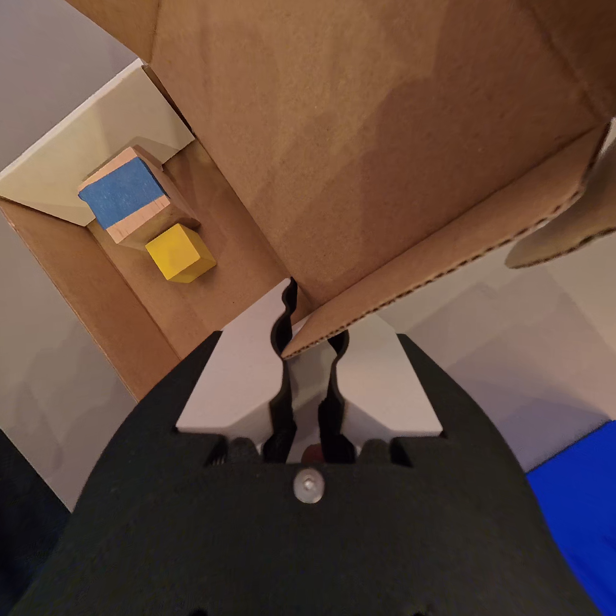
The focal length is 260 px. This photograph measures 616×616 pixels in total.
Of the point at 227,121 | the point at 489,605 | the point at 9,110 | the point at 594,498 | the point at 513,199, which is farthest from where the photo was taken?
the point at 9,110

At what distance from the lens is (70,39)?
182 millimetres

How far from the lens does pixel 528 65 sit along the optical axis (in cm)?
5.8

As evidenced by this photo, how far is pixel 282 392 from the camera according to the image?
7.2cm

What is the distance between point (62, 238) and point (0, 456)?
0.636 feet

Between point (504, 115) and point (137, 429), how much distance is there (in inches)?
4.65

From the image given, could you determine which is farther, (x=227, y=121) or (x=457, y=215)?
(x=227, y=121)

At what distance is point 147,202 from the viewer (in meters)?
0.142

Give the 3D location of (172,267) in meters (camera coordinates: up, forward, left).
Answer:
(0.024, 0.156, 0.082)

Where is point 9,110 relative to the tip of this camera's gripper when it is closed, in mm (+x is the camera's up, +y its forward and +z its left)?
(128, 35, 217)

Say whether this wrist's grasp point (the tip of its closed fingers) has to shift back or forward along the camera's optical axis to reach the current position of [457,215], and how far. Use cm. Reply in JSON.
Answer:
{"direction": "back", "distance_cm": 7.5}

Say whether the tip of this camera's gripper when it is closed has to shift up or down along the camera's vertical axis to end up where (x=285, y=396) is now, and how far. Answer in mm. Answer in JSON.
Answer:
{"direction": "down", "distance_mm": 40}

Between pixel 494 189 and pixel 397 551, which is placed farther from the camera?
pixel 494 189

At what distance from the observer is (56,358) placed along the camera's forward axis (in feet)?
0.636

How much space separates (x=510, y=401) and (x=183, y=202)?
253 millimetres

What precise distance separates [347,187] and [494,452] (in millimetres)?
88

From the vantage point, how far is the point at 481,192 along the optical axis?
0.236 feet

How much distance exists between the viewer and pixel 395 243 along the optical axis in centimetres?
9.1

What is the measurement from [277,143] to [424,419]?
0.355ft

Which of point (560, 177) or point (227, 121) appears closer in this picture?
point (560, 177)

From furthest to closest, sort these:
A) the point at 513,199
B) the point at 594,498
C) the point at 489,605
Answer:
1. the point at 594,498
2. the point at 513,199
3. the point at 489,605

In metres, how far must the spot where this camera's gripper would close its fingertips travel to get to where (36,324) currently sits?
0.210

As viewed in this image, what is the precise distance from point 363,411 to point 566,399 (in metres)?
0.188

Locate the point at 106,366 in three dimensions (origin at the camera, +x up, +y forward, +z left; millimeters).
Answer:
(-43, 192, 149)

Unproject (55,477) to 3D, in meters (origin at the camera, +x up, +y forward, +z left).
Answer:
(-0.130, 0.198, 0.194)

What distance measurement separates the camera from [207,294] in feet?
0.601

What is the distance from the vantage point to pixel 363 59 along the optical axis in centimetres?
7.5
